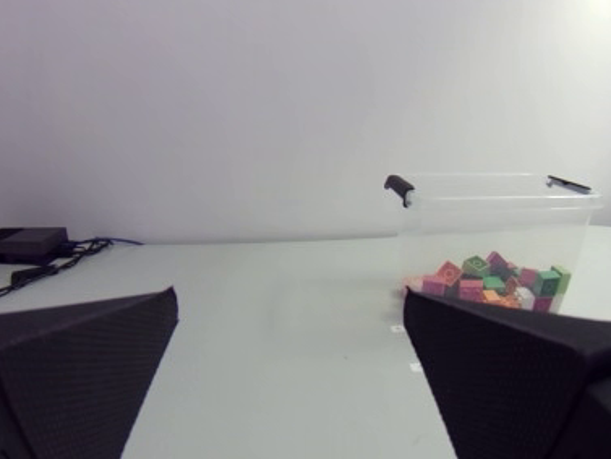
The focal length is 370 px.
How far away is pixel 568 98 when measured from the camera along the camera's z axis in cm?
75.9

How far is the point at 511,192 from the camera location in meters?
0.530

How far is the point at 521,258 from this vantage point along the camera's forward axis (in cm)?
39.2

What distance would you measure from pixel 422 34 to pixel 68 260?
921mm

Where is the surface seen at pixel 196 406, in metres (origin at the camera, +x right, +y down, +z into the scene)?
(-0.105, 0.177, 0.324)

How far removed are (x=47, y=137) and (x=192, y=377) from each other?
28.00 inches

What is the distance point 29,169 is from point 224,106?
53.6cm

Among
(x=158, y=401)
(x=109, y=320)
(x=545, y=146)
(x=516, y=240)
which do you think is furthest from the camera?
(x=545, y=146)

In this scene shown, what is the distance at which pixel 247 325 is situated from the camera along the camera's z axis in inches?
18.77

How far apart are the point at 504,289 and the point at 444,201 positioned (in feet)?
0.514

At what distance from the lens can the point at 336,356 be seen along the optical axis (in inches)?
16.08

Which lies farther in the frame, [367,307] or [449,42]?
[449,42]

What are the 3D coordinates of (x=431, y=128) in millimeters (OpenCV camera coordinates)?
(285, -221, 767)

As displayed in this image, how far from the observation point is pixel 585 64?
73.0cm

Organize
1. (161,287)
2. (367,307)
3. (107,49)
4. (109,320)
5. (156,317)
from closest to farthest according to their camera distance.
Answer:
(109,320), (156,317), (367,307), (161,287), (107,49)

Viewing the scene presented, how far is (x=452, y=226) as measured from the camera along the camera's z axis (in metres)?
0.374

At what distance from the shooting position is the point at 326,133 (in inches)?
29.77

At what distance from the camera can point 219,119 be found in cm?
73.0

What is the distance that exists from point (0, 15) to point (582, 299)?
1416 mm

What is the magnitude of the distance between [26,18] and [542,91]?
1.324 m

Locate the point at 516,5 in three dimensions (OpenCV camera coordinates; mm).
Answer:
(535, -542, 678)

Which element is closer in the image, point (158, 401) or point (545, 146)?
point (158, 401)

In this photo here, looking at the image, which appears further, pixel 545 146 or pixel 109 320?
pixel 545 146
